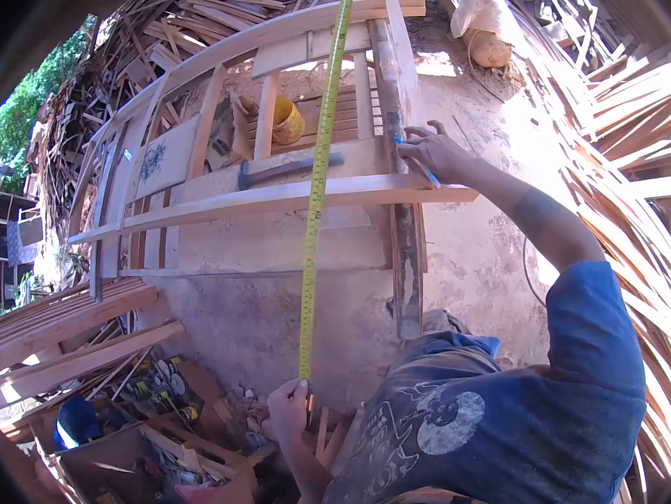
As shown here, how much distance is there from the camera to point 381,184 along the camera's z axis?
1.862ft

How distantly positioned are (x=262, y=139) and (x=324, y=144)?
1.636 ft

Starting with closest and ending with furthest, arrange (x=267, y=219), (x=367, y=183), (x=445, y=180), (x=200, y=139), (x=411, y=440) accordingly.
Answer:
(x=411, y=440), (x=445, y=180), (x=367, y=183), (x=267, y=219), (x=200, y=139)

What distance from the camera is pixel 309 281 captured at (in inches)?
15.55

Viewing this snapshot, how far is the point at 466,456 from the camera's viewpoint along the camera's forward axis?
0.132m

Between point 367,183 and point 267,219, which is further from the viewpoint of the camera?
point 267,219

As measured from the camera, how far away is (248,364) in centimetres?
151.3

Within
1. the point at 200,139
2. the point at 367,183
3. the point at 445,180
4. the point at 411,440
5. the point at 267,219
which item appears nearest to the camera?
the point at 411,440

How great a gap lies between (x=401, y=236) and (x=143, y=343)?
2.466m

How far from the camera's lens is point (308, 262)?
388 mm

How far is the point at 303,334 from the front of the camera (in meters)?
0.416

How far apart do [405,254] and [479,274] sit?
934 millimetres

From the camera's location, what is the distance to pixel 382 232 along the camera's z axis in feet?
1.942

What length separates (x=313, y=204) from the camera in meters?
0.370

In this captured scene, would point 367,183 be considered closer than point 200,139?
Yes

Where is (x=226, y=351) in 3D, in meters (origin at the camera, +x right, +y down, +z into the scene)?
(-0.750, 0.673, 1.556)

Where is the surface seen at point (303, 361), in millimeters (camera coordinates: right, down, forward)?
(-60, 197, 433)

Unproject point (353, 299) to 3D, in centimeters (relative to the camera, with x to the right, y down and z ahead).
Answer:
(8.8, 23.1, 125.2)

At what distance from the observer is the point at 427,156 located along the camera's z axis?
38.8 cm

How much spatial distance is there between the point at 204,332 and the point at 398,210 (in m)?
1.682

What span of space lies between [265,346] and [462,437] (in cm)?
150.2

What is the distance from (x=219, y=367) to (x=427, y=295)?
146.3 centimetres

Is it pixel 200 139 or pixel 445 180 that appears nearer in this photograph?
pixel 445 180
